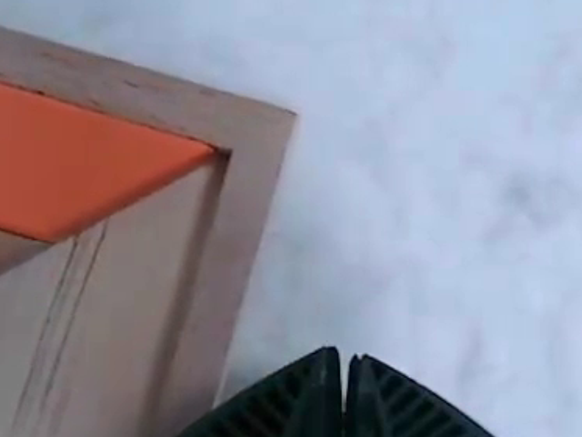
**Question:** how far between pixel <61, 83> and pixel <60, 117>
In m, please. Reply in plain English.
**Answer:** approx 0.006 m

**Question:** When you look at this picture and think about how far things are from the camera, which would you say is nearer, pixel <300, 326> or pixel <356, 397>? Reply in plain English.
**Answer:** Pixel <356, 397> is in front.

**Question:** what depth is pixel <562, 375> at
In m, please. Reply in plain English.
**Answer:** I'd say 0.125 m.

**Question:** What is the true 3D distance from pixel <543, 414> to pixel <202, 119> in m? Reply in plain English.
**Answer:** Roughly 0.082 m.

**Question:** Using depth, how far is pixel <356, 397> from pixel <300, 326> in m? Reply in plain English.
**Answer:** Somewhere around 0.024 m.

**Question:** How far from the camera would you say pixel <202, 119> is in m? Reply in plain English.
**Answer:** Maybe 0.129 m.

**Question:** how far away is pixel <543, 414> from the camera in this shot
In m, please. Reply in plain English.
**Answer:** Approximately 0.125 m.

